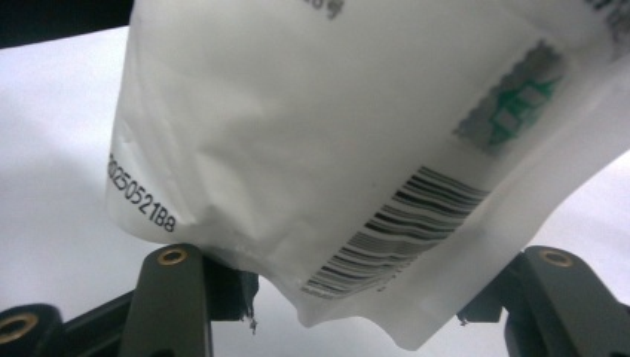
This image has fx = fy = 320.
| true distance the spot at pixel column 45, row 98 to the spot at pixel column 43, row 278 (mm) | 155 |
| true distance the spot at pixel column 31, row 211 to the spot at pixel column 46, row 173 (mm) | 29 |
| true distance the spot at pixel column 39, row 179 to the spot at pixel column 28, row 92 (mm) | 99 |
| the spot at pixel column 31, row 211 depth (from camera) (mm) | 161 |
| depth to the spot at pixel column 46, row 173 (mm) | 180 |
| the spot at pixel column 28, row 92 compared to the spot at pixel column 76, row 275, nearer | spot at pixel column 76, row 275 |
